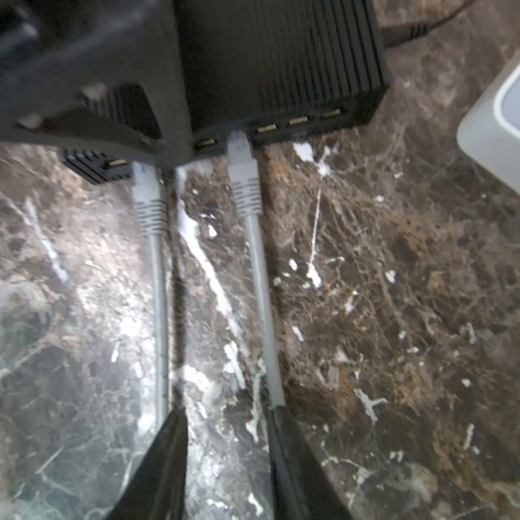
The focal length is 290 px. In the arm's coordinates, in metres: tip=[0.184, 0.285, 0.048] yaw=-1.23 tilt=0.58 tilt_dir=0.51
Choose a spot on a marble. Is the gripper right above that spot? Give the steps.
Marble: at (464, 399)
Spot straight below the gripper: (235, 383)
Gap right in the image ≈ 0.097 m
Gap up in the image ≈ -0.004 m
Image right, in the arm's axes = (cos(yaw), sin(yaw)) = (cos(-1.23), sin(-1.23)) = (0.334, -0.942)
Image up, in the arm's axes = (-sin(yaw), cos(yaw)) = (0.942, 0.334)
Move = gap right × image right + gap up × image up = 0.097 × (0.334, -0.942) + (-0.004) × (0.942, 0.334) = (0.029, -0.093) m
Target = tip + move = (0.184, 0.285) + (0.029, -0.093) = (0.213, 0.192) m
Distance to move = √(0.029² + (-0.093)²) = 0.097 m
Lined up (within 0.02 m)? 0.097 ≥ 0.02, so no
